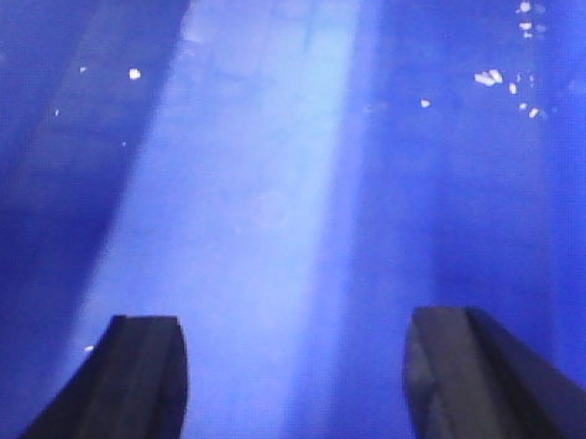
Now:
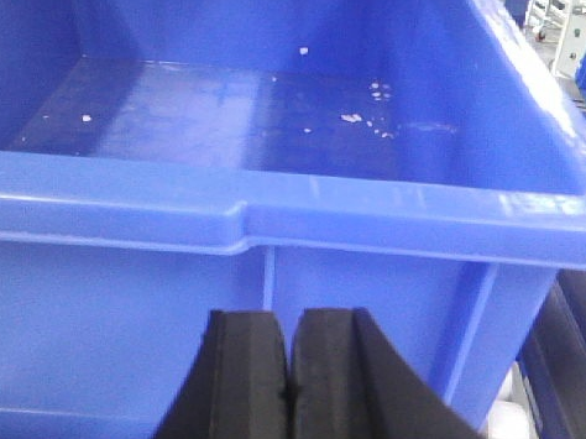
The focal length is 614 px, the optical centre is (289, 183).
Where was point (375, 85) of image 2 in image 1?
[525, 7]
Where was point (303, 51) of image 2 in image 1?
out of view
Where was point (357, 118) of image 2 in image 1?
[497, 77]
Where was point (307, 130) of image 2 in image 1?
[424, 102]
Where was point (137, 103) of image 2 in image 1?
[199, 41]
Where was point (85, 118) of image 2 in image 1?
[133, 73]
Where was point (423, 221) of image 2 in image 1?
out of view
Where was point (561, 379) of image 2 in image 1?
out of view
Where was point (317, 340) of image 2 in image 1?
on the gripper
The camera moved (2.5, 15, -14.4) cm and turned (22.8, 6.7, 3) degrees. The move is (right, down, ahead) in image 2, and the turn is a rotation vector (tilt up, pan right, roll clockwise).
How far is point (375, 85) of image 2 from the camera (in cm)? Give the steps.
In image 1: (525, 7)
Lens distortion: small
Without the rotation = (525, 7) rotated by (-22.8, -6.7, -3) degrees = (436, 249)
Shift in y = 249 - 85 = 164 px
Pixels from centre = 249 - 183 = 66 px
Depth = (focal length * move down - pixels from centre * move ahead) / shift = (614 * 15 - 66 * (-14.4)) / 164 = (9210 - (-950.4)) / 164 = 10160.4 / 164 = 62.0 cm
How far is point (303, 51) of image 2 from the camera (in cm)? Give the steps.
In image 1: out of view, so can't triangulate
Estimated depth: about 62.0 cm
